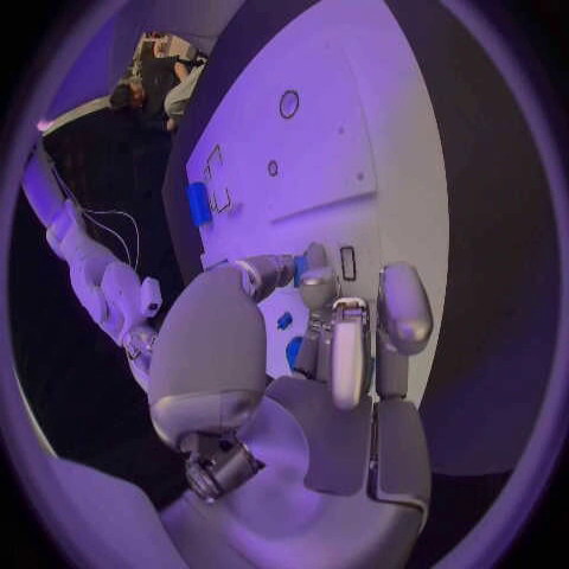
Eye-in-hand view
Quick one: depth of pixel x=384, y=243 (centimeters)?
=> The camera is 10.5 centimeters from pixel x=384, y=243.
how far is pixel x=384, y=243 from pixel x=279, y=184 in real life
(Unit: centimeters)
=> About 10.2 centimeters apart.
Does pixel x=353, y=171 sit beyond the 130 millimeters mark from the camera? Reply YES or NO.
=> NO
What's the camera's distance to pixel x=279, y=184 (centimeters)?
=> I'd estimate 14.2 centimeters.
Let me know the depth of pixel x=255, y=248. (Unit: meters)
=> Its depth is about 0.201 meters.
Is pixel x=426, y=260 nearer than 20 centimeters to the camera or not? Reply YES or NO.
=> YES
